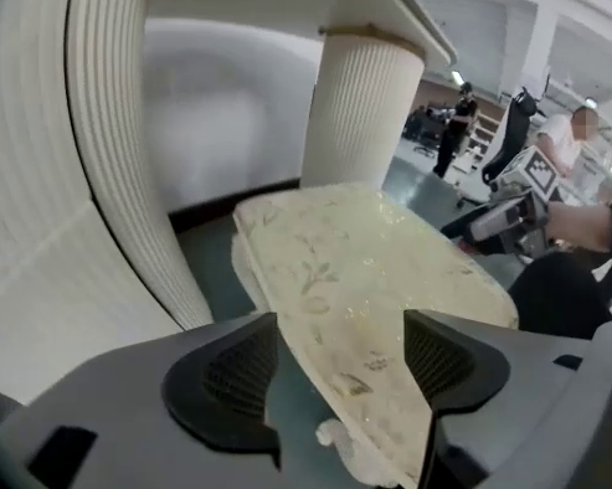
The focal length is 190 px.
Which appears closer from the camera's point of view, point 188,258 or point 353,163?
point 353,163

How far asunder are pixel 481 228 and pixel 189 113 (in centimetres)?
77.9

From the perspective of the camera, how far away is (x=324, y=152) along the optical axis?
18.66 inches

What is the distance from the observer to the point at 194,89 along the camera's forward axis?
0.443 metres

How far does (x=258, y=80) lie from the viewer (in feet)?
1.762

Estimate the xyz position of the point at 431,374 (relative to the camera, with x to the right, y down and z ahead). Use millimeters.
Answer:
(50, 58, 63)

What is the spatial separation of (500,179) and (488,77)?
5477mm

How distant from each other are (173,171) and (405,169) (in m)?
2.082

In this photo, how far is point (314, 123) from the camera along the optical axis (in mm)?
452

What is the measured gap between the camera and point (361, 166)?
0.473 meters

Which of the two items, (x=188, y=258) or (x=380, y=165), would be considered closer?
(x=380, y=165)

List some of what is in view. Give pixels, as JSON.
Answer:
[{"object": "seat", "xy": [346, 267]}]

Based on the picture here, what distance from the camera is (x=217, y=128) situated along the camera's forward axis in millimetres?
577

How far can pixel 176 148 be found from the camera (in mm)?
533

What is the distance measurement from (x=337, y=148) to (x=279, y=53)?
489 mm

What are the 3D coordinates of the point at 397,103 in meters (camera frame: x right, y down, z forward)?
(0.217, -0.349, 0.352)

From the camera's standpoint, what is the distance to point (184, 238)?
0.710 metres

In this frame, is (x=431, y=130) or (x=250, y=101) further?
(x=431, y=130)
